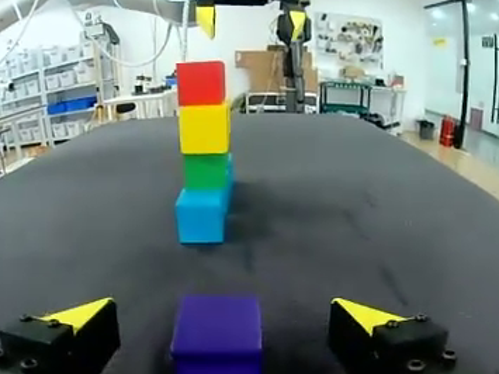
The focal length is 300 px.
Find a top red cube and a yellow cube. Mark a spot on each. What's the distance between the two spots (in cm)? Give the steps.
Top red cube: at (201, 79), depth ≈ 18.6 cm
Yellow cube: at (201, 124), depth ≈ 18.4 cm
Offset across the image ≈ 3.2 cm
Depth offset = 18.6 − 18.4 = 0.2 cm
Total distance = √(offset across the image² + depth offset²) = √(3.2² + 0.2²) = 3.2 cm
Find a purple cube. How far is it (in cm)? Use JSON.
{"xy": [217, 342], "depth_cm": 8.6}
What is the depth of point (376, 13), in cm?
364.5
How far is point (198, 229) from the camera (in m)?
0.197
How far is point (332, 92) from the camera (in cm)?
402.4
